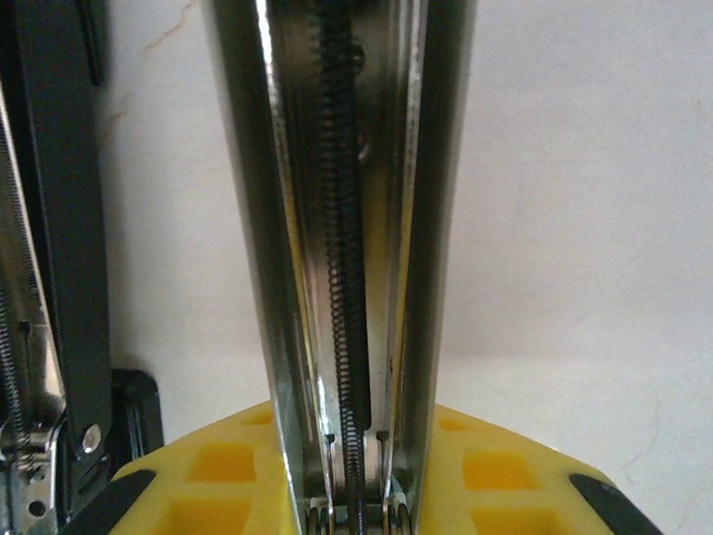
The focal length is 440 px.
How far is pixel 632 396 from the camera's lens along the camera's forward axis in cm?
11.1

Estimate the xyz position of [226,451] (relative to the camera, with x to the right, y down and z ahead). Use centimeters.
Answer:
(-2.1, 3.0, 7.0)

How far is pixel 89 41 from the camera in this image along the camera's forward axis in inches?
3.91

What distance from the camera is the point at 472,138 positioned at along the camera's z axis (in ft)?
0.334

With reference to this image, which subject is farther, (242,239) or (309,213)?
(242,239)

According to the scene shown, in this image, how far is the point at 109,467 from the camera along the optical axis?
0.105 metres

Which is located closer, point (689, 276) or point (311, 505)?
point (311, 505)

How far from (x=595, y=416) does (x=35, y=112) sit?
14.4cm

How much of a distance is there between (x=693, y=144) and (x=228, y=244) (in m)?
0.112

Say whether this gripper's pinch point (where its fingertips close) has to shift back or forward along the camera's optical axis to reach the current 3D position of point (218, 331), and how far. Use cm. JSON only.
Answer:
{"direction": "forward", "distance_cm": 2.0}

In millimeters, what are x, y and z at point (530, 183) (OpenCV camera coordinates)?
(42, -20, 103)

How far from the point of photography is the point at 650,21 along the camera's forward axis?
0.312 feet

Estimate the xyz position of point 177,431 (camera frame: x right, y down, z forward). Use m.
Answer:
(-0.049, 0.046, 0.121)

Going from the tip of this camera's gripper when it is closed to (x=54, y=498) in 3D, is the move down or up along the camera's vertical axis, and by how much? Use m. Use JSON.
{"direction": "down", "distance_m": 0.017}

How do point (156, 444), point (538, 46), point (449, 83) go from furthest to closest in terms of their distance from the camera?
point (156, 444), point (538, 46), point (449, 83)

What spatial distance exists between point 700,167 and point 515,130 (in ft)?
0.142

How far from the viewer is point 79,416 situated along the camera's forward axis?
95 millimetres

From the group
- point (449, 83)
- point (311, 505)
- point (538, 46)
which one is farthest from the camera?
point (538, 46)

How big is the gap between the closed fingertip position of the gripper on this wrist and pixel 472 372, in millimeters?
35

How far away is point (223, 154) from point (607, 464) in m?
0.127

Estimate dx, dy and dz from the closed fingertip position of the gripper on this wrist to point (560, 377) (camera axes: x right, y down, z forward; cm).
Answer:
(5.1, -0.6, 1.7)

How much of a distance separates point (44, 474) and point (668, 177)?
155mm

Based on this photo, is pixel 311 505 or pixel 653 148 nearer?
pixel 311 505

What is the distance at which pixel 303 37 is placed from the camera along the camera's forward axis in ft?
0.145

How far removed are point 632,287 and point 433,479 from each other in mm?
76

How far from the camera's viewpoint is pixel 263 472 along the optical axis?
0.210 ft

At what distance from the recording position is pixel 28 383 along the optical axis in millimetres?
93
